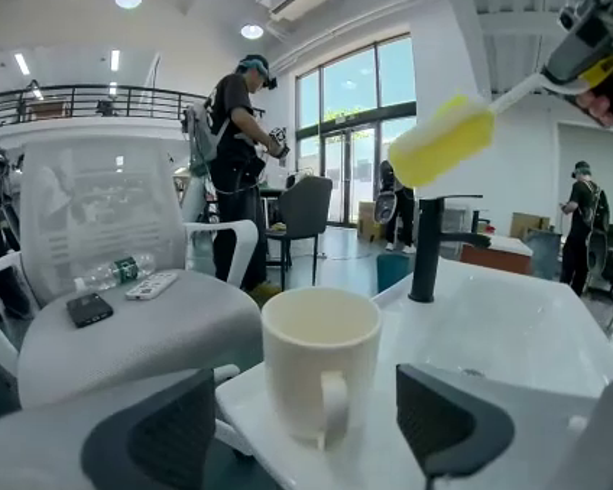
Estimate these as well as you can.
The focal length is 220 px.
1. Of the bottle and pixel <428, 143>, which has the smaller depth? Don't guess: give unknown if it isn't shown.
pixel <428, 143>
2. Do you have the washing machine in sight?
no
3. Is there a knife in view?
no
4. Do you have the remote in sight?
yes
